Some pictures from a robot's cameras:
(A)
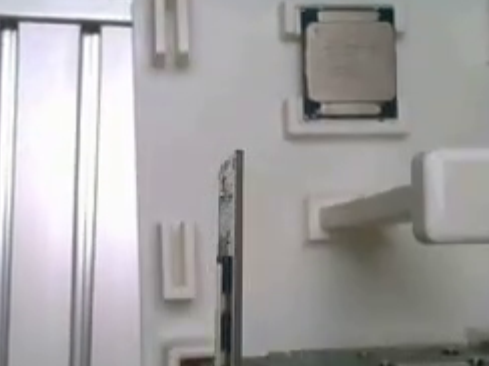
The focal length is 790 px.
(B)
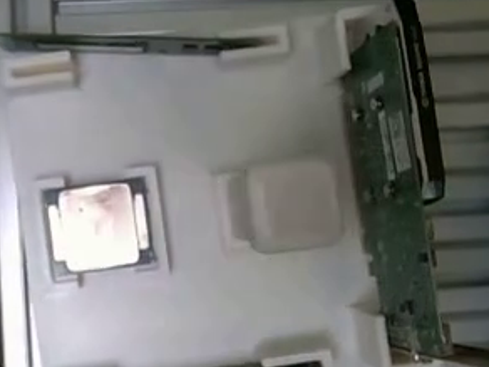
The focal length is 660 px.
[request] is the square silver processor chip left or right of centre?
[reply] left
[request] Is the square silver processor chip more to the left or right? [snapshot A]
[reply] right
